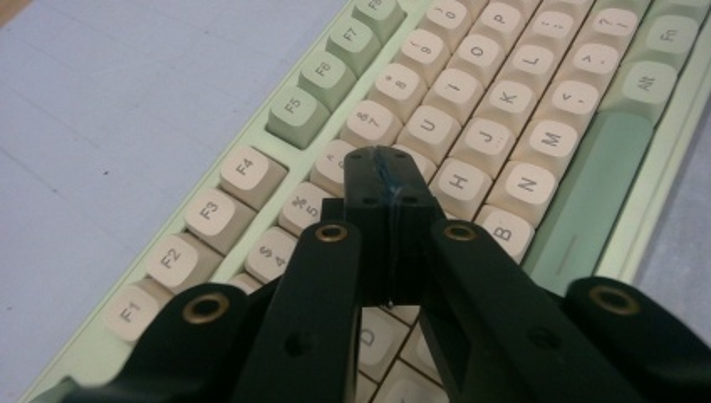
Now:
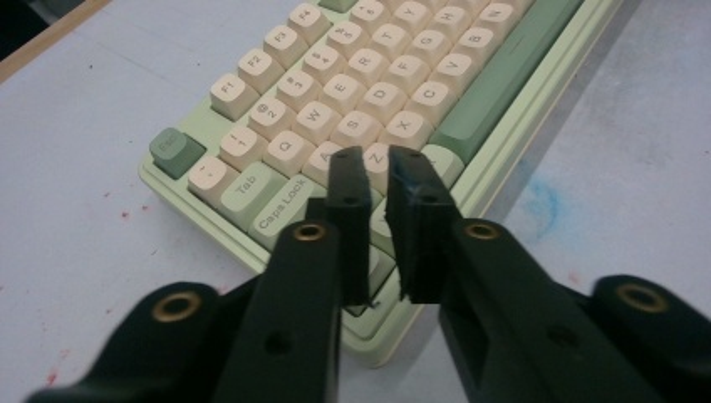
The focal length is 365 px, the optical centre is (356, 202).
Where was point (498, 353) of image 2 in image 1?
on the gripper
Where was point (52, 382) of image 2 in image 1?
out of view
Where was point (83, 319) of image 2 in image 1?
out of view
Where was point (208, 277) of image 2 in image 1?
out of view
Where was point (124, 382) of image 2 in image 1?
on the gripper
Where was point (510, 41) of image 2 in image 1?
[554, 242]
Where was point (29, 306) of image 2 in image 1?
out of view
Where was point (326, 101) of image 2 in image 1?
hidden
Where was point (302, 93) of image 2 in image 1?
hidden
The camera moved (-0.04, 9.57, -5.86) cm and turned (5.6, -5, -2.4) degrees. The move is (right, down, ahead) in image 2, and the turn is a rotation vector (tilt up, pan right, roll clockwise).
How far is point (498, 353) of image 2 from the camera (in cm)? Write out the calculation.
Match in image 1: it moves with the camera, so can't triangulate
Estimated depth ≈ 5.8 cm
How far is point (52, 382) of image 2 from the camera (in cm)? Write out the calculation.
Match in image 1: out of view, so can't triangulate
Estimated depth ≈ 15.7 cm
